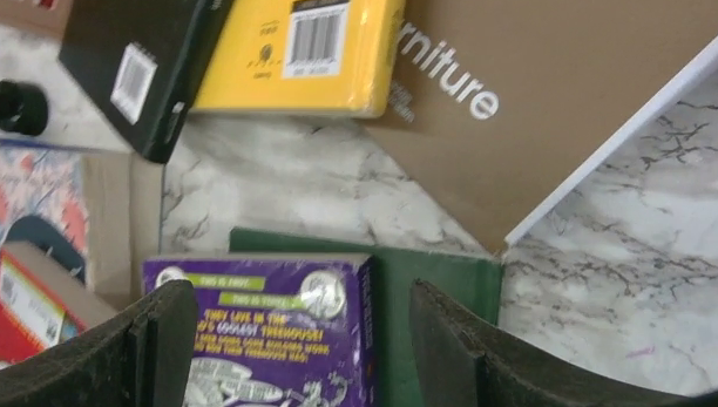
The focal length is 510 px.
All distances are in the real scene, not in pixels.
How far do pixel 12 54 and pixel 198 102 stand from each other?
237 millimetres

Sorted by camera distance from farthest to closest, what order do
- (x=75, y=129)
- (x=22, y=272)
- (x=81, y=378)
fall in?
(x=75, y=129), (x=22, y=272), (x=81, y=378)

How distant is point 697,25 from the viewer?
17.9cm

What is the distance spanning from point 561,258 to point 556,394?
7.24 inches

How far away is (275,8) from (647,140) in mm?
168

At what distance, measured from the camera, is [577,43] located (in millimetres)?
193

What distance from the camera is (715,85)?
0.700ft

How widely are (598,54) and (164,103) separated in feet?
0.615

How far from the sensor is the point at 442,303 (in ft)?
0.395

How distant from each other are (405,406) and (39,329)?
0.206 meters

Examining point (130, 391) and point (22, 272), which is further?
point (22, 272)

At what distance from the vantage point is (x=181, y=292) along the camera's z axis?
12.9cm

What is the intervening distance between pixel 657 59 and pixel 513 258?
102 mm

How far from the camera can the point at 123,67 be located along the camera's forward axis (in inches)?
10.56

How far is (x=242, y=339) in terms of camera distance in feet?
0.854

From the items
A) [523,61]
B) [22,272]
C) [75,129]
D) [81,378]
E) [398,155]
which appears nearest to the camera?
[81,378]

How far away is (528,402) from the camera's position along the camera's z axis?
64mm

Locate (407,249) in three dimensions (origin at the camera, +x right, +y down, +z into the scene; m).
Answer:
(0.023, 0.023, 0.250)

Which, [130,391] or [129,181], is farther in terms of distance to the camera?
[129,181]

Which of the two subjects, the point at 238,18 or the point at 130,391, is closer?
the point at 130,391

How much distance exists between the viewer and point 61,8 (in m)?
0.333

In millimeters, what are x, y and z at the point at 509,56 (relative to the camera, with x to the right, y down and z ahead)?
(57, -56, 202)

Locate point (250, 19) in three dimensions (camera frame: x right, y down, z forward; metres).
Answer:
(-0.050, -0.084, 0.233)
